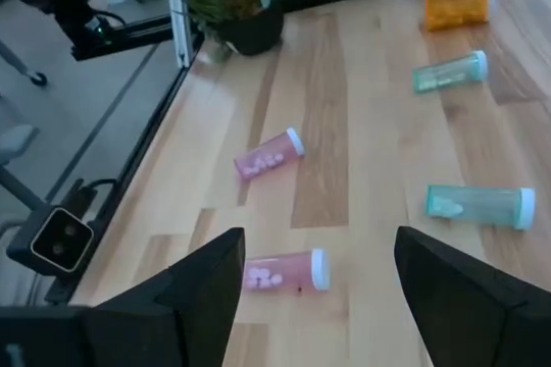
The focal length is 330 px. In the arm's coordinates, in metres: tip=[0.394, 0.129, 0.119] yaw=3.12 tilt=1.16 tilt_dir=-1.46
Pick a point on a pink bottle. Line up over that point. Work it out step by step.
Pink bottle: at (283, 148)
Going straight down, the gripper lands at: (368, 356)
Gap right in the picture ~ -0.047 m
Gap up in the picture ~ 0.175 m
Picture right, in the arm's axes = (cos(yaw), sin(yaw)) = (cos(3.12), sin(3.12)) = (-1.000, 0.022)
Picture up, in the arm's axes = (-sin(yaw), cos(yaw)) = (-0.022, -1.000)
Move = gap right * picture right + gap up * picture up = -0.047 * (-1.000, 0.022) + 0.175 * (-0.022, -1.000) = (0.043, -0.176) m
Goal = tip + move = (0.394, 0.129) + (0.043, -0.176) = (0.437, -0.047) m
Length of the move = sqrt(0.043**2 + (-0.176)**2) = 0.181 m
Lined up already (within 0.02 m)? 0.181 >= 0.02, so no
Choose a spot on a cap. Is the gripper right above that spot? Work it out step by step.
Cap: at (319, 254)
Going straight down, the gripper lands at: (368, 356)
Gap right in the picture ~ -0.019 m
Gap up in the picture ~ 0.057 m
Picture right, in the arm's axes = (cos(yaw), sin(yaw)) = (cos(3.12), sin(3.12)) = (-1.000, 0.022)
Picture up, in the arm's axes = (-sin(yaw), cos(yaw)) = (-0.022, -1.000)
Move = gap right * picture right + gap up * picture up = -0.019 * (-1.000, 0.022) + 0.057 * (-0.022, -1.000) = (0.018, -0.057) m
Goal = tip + move = (0.394, 0.129) + (0.018, -0.057) = (0.412, 0.072) m
Length of the move = sqrt(0.018**2 + (-0.057)**2) = 0.060 m
Lined up (within 0.02 m)? 0.060 >= 0.02, so no
